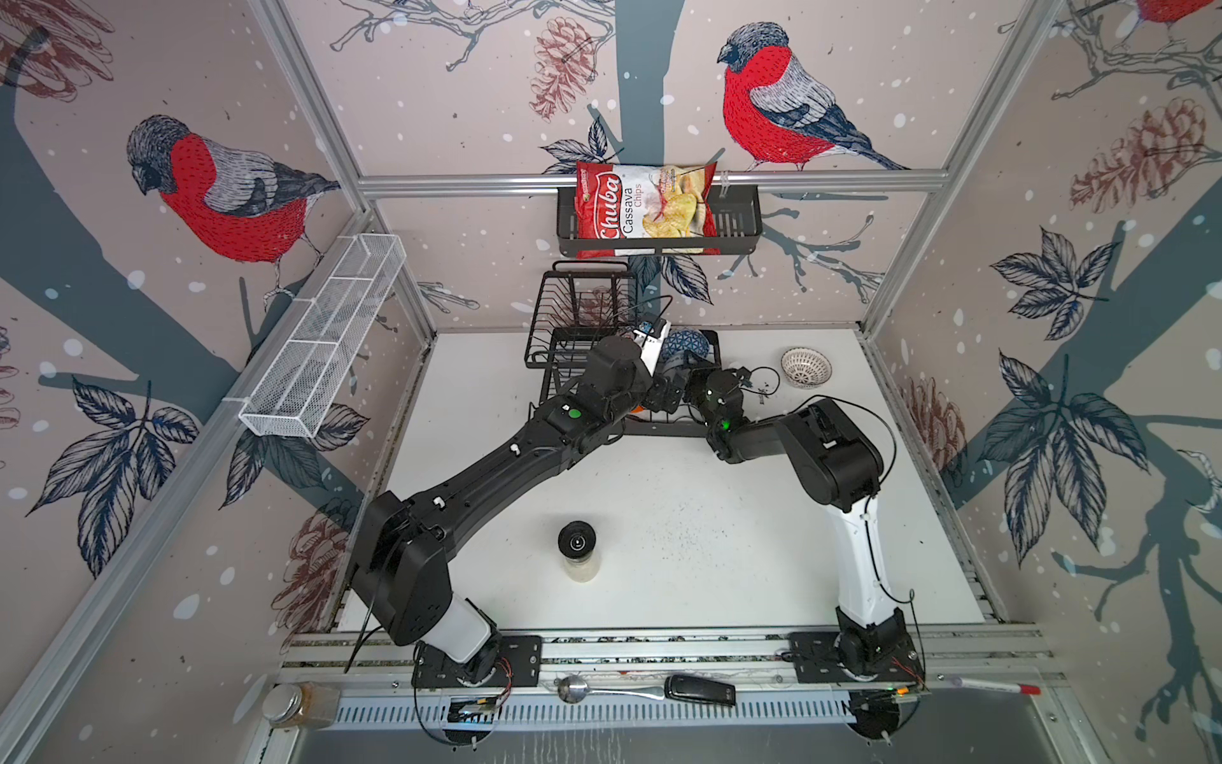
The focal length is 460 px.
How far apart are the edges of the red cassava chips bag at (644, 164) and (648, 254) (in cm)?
16.8
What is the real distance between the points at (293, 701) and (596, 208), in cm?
90.2
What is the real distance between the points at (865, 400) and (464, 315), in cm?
103.8
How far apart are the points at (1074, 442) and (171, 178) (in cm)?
131.6
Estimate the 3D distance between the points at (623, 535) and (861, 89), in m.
0.95
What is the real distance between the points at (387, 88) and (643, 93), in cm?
46.9
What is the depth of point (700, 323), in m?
1.28
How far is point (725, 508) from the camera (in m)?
0.92
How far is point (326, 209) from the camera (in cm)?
87.0
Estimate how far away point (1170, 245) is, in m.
0.58
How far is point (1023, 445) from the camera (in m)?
0.79
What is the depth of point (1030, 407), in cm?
77.7
